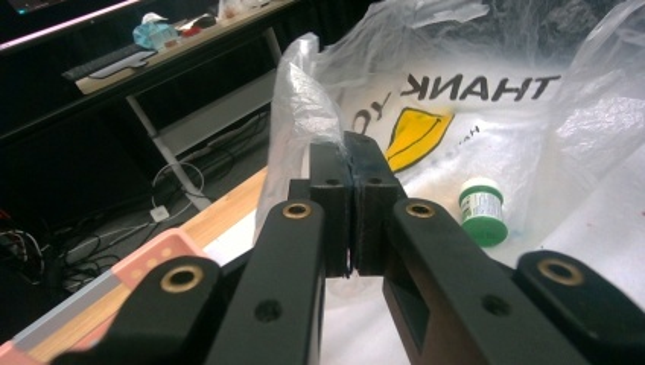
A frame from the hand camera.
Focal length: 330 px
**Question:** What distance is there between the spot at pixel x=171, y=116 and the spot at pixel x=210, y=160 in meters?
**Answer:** 0.4 meters

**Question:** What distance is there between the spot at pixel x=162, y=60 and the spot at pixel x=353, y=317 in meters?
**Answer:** 1.0 meters

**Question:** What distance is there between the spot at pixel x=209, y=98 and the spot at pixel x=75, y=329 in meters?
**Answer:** 1.5 meters

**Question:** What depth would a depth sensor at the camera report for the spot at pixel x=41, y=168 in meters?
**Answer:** 1.4 meters

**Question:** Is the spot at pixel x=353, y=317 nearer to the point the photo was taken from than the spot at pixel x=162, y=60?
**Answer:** yes

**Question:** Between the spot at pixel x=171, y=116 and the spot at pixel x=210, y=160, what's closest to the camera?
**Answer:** the spot at pixel x=171, y=116

